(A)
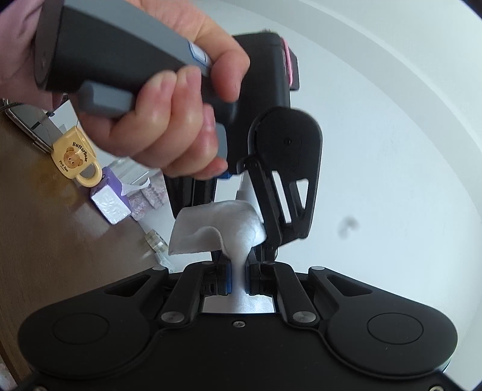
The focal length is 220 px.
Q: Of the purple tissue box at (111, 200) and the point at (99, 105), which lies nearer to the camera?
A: The point at (99, 105).
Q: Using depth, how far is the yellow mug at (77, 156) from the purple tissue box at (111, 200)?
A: 14.0 centimeters.
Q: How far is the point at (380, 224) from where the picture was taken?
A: 93.0 centimeters.
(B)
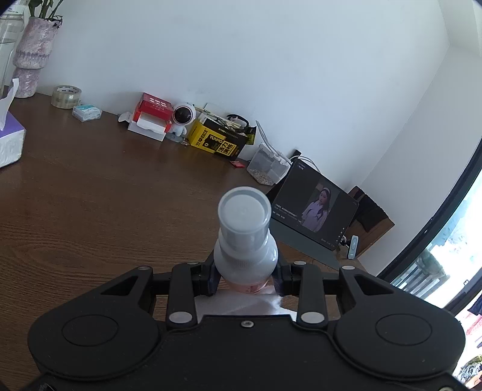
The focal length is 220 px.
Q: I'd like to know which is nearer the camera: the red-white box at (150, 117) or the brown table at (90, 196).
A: The brown table.
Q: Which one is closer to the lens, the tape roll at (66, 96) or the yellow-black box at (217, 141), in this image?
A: The tape roll.
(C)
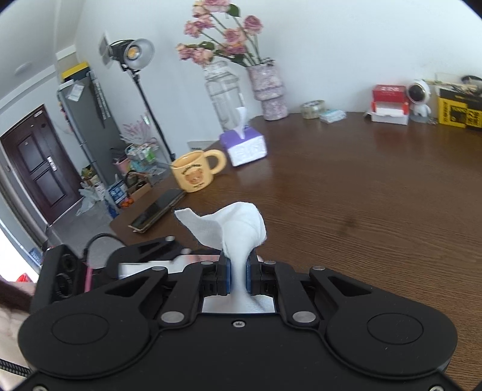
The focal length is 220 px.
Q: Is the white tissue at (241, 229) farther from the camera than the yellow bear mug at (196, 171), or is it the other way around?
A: The yellow bear mug.
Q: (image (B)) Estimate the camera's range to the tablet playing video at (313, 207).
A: 68.2 centimeters.
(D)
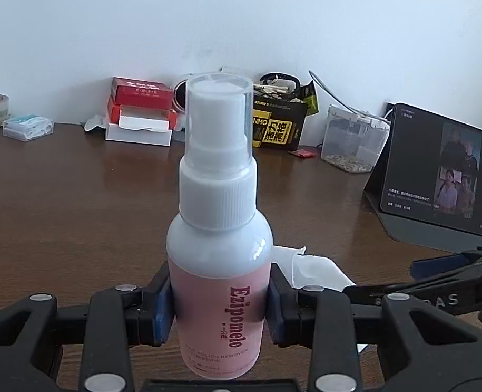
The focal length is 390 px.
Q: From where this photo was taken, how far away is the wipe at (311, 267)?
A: 35.4 centimeters.
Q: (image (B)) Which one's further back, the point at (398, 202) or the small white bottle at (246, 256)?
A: The point at (398, 202).
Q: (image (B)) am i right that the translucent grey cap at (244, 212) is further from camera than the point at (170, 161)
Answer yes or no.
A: No.
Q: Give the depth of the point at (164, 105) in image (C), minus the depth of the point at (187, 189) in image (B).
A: 97.7 centimeters.
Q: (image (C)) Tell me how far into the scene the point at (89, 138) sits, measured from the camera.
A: 225.0 centimeters.
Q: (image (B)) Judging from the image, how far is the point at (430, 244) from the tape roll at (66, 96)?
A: 208.2 centimeters.
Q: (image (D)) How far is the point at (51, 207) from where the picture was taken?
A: 40.1 centimeters.
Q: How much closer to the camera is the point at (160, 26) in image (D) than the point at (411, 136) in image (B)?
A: 53.7 centimeters.
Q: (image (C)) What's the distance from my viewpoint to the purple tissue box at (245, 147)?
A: 57.2 centimeters.
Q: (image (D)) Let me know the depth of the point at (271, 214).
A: 52.5 centimeters.
